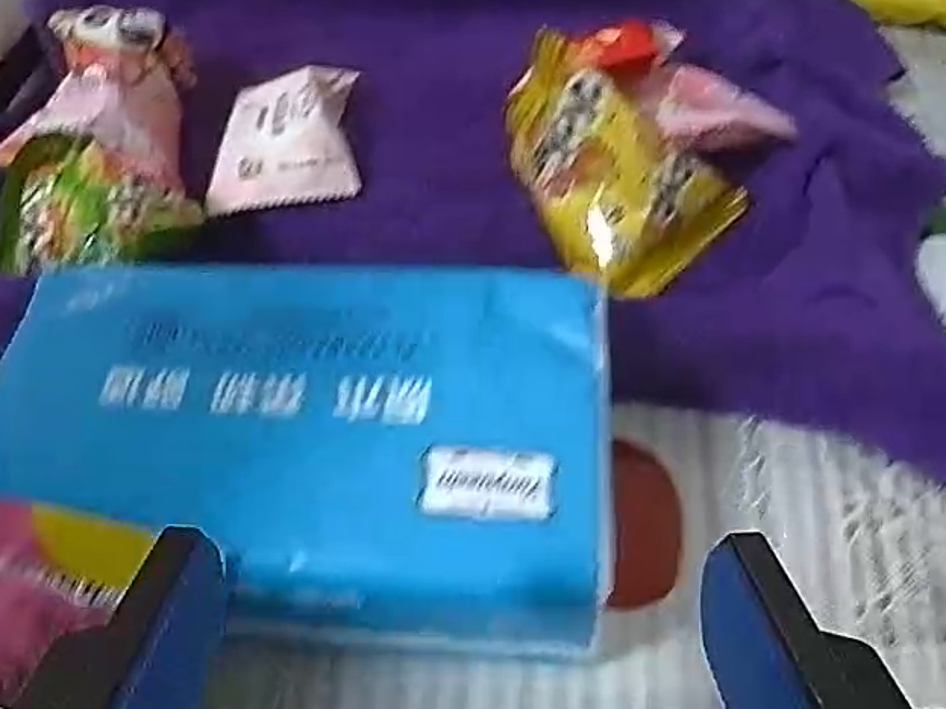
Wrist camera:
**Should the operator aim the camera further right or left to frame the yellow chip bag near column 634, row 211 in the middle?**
right

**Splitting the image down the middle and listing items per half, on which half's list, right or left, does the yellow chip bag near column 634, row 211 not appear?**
left

